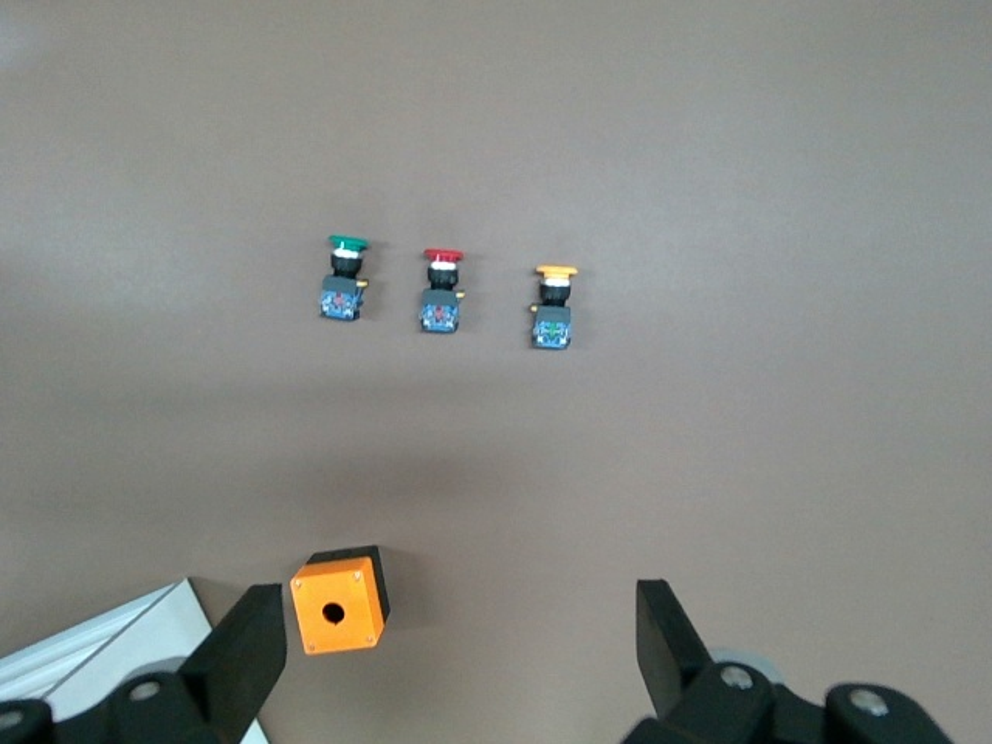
Q: For a grab at the centre of this view, which way should the robot correct to get the orange box at pixel (337,600), left or right?
A: left
Q: If the orange box at pixel (337,600) is the target, which direction of camera turn would worsen the aim, left or right?
A: right
